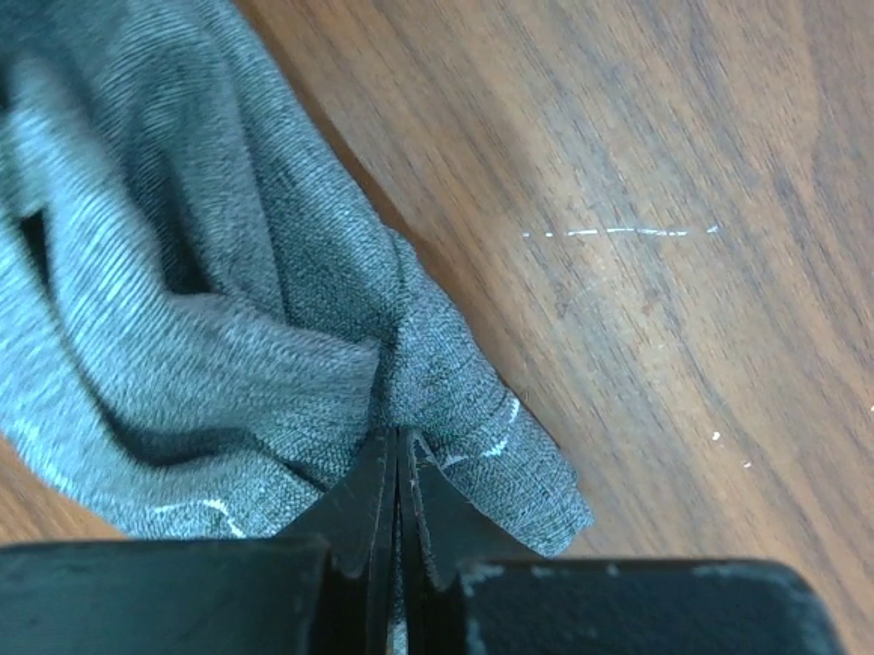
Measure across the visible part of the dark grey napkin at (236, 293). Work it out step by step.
Actual size ~ 8.6 cm
Opposite edges: (19, 453), (365, 199)
Size in pixels = sqrt((365 - 19)**2 + (453 - 199)**2) = 429 px
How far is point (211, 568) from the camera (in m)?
0.033
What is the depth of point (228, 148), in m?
0.126
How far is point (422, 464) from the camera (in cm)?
11.7
